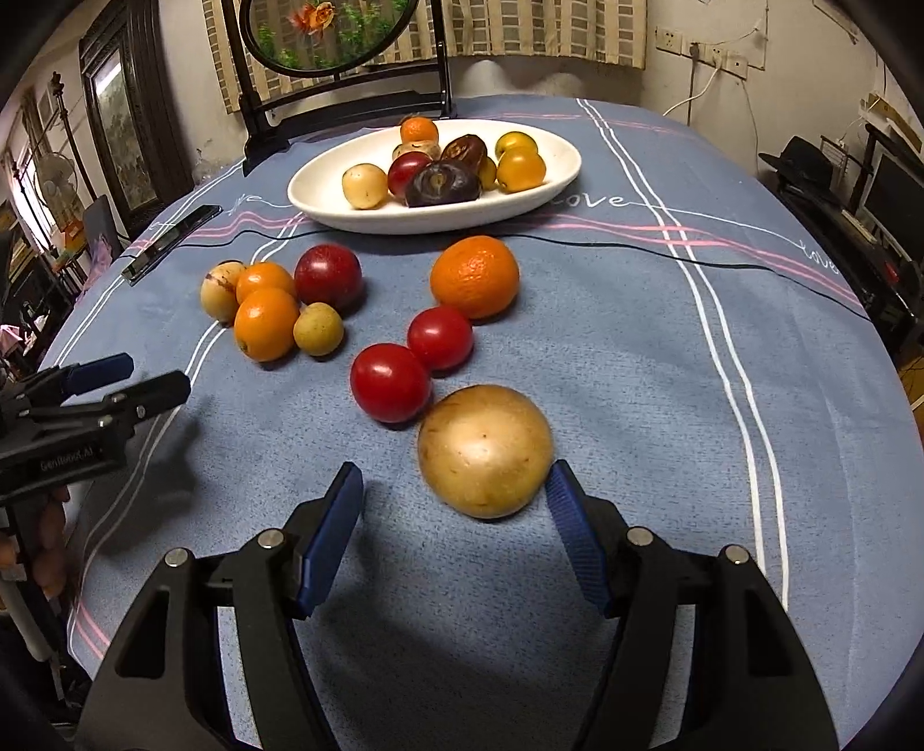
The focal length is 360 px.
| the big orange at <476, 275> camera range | 15.7 centimetres |
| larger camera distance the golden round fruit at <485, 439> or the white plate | the white plate |
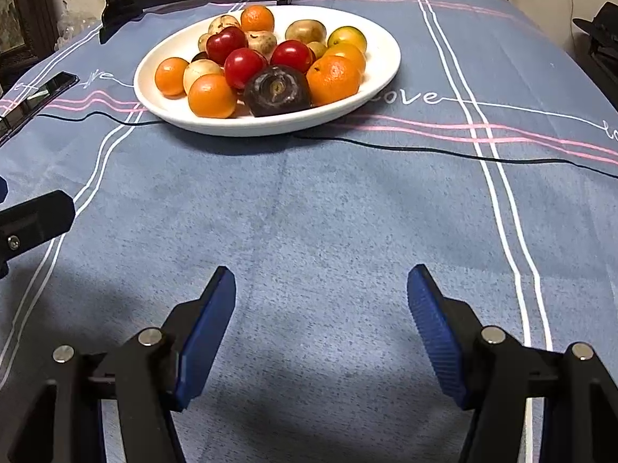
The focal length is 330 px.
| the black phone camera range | 34.0 centimetres |
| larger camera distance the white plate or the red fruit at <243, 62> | the white plate |
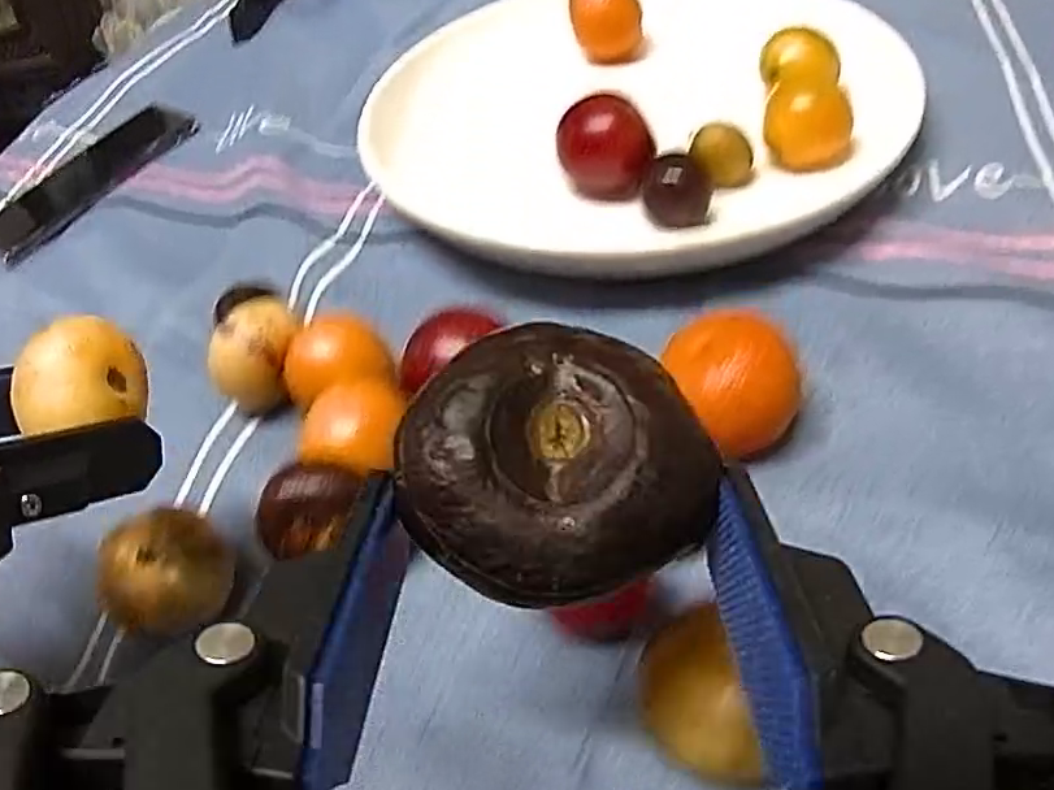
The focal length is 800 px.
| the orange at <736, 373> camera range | 21.5 centimetres |
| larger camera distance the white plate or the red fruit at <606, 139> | the white plate |
